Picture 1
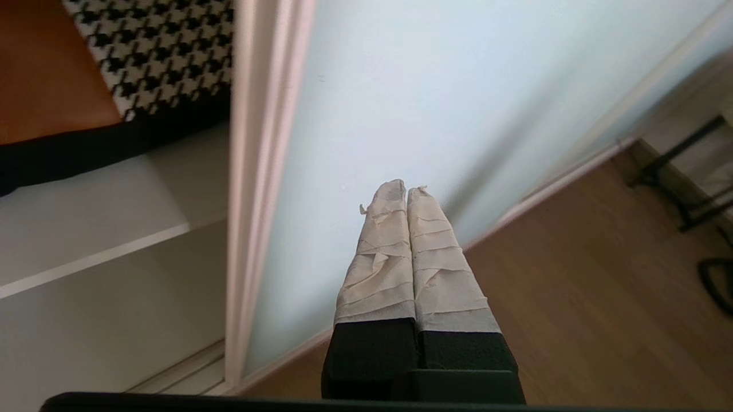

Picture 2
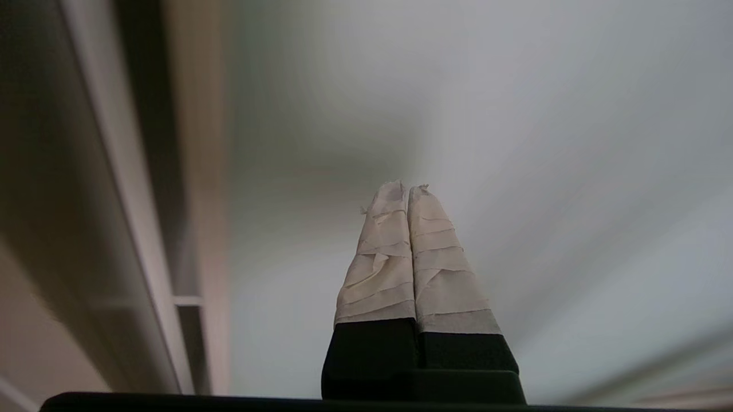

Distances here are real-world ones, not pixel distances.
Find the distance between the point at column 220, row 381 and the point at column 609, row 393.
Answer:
70.8 cm
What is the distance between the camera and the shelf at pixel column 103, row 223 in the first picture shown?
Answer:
36.7 cm
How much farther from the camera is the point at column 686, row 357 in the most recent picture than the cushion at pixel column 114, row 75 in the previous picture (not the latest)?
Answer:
24.2 cm
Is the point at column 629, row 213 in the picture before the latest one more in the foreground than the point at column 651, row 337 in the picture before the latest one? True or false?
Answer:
false
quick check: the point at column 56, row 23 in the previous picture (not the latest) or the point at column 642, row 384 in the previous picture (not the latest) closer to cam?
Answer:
the point at column 56, row 23 in the previous picture (not the latest)
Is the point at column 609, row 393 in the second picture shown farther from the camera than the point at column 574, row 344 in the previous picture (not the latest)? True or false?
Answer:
false
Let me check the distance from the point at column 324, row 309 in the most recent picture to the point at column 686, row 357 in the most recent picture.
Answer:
61.9 cm
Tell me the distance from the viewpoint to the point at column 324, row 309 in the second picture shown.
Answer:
31.5 cm
